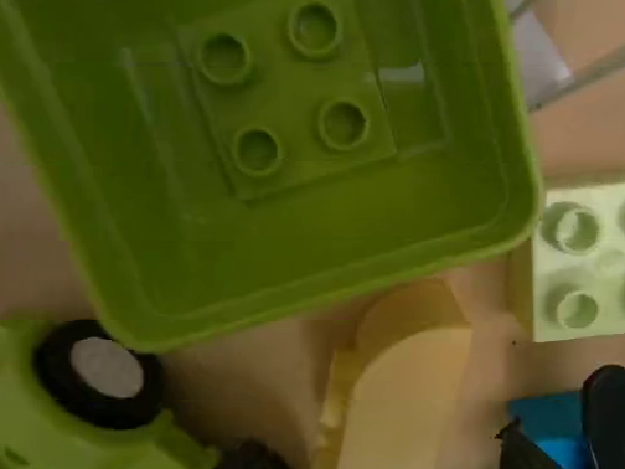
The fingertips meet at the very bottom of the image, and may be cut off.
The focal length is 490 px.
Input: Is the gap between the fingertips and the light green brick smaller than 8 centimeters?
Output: Yes
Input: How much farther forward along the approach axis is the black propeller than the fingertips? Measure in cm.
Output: Around 0.6 centimeters
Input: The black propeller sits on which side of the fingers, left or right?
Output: Right
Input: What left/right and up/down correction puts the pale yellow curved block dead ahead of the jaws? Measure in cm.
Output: Right: 0.3 centimeters; up: 0.7 centimeters
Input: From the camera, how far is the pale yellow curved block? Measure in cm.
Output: Around 9.2 centimeters
